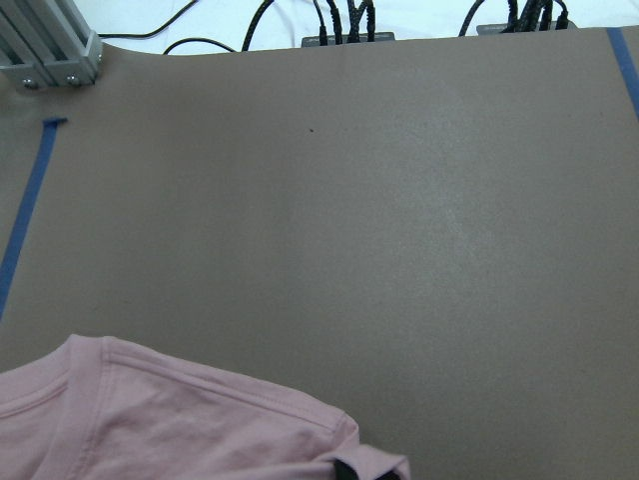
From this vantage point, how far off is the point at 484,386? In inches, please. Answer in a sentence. The point at 484,386 sits about 9.1 inches away.
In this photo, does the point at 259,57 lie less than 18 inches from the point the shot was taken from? yes
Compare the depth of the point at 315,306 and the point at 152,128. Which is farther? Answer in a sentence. The point at 152,128 lies farther out.
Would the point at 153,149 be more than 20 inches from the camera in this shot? no
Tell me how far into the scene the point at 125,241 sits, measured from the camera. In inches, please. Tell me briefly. Depth: 11.1 inches.
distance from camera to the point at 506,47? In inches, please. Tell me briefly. 13.0 inches, roughly.
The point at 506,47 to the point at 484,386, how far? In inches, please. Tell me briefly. roughly 9.4 inches
